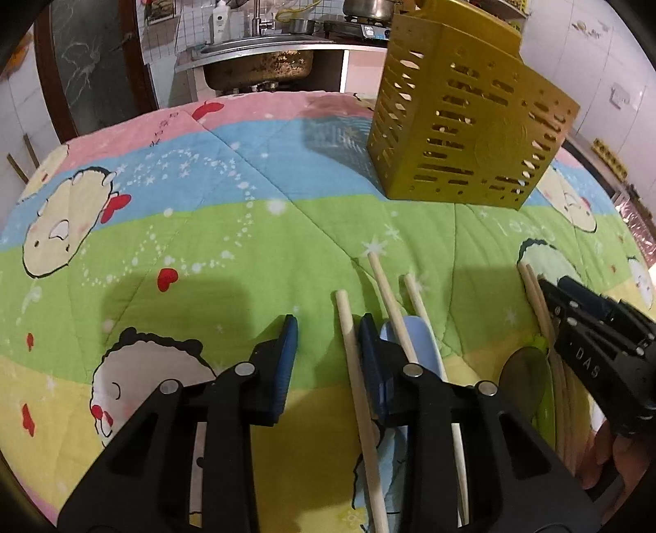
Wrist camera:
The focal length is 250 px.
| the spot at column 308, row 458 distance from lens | 86 mm. |
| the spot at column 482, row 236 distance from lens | 162 mm. |
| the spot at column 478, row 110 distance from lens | 115 mm. |
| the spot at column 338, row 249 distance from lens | 146 mm. |
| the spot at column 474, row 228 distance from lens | 167 mm. |
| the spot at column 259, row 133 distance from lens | 204 mm. |
